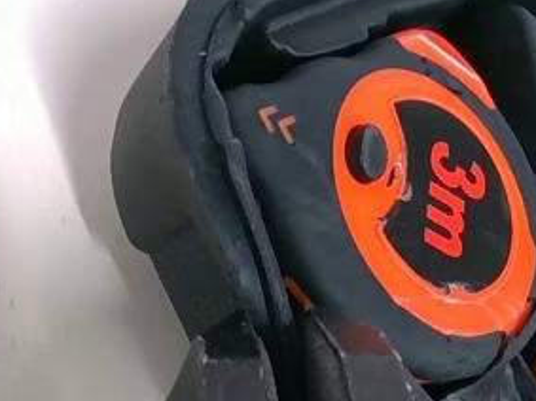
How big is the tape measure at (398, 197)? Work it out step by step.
Physical size ≈ 5.2 cm
Edge pixels: (350, 57), (460, 377)
Size in the image = √((460 - 350)² + (377 - 57)²) = 338 px
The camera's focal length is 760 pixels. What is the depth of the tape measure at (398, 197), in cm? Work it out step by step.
Distance = focal length × physical size / size in the image = 760 × 5.2 / 338 = 11.7 cm
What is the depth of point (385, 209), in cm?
11.0
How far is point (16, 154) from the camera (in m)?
0.120
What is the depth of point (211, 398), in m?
0.076
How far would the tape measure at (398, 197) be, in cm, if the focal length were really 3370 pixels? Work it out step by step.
Distance = focal length × physical size / size in the image = 3370 × 5.2 / 338 = 51.8 cm
